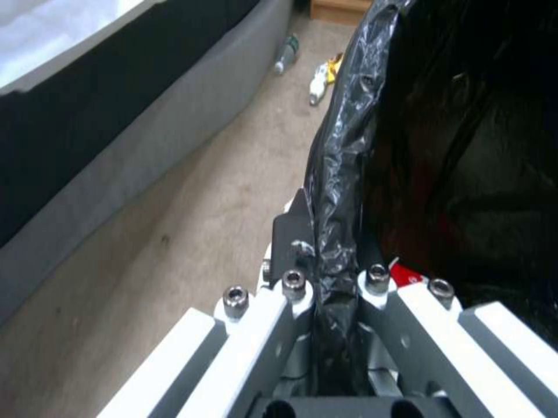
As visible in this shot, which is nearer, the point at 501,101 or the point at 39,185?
the point at 501,101

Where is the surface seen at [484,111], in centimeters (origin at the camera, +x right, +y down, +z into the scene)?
(13.1, -4.7, 17.7)

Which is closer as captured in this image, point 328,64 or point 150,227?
point 150,227

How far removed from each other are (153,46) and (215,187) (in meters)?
0.270

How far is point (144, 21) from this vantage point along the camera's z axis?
44.3 centimetres

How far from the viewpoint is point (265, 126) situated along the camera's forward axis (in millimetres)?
828

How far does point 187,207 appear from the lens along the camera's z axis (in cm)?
65.2

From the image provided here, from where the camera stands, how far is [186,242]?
0.600 metres

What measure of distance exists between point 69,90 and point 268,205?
1.335 feet

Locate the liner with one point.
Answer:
(337, 175)

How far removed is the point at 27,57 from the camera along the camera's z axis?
271 mm

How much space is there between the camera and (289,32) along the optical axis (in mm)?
1200

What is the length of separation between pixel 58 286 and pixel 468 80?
69.3 centimetres

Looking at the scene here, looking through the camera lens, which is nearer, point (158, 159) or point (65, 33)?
point (65, 33)

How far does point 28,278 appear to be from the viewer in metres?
0.530

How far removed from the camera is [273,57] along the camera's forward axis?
102.2cm

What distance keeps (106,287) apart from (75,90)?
309mm

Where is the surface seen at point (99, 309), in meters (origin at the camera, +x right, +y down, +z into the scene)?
(-0.338, 0.139, 0.528)
